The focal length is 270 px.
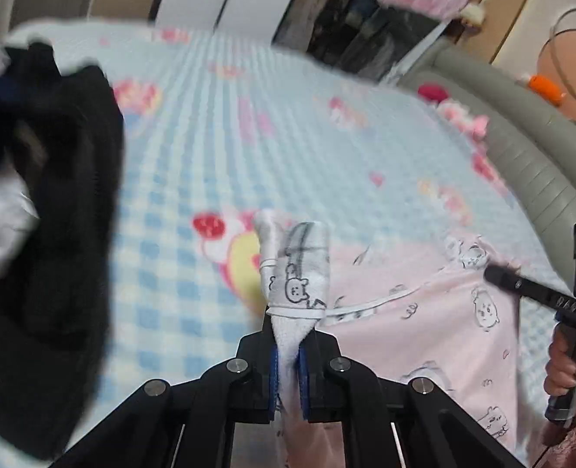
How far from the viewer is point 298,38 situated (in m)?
1.463

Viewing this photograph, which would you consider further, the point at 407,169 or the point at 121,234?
the point at 407,169

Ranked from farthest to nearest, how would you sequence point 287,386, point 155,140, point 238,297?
point 155,140 → point 238,297 → point 287,386

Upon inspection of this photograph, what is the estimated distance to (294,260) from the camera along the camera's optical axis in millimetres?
123

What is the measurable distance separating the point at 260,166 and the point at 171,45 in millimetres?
392

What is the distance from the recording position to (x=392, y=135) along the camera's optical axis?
0.457 m

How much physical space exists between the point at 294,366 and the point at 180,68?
0.420m

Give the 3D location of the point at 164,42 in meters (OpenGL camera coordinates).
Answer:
(-0.240, 0.382, -0.391)

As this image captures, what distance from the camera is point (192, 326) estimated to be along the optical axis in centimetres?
13.0

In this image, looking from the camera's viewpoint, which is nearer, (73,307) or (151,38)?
(73,307)

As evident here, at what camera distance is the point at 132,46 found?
0.340 meters

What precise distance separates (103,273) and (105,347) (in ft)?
0.132

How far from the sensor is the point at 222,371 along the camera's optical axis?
0.243 ft

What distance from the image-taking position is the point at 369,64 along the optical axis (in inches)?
66.00

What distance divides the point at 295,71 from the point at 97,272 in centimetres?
53.7

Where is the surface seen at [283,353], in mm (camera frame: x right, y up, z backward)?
(-2, -46, -97)

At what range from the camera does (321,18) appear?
4.462 ft
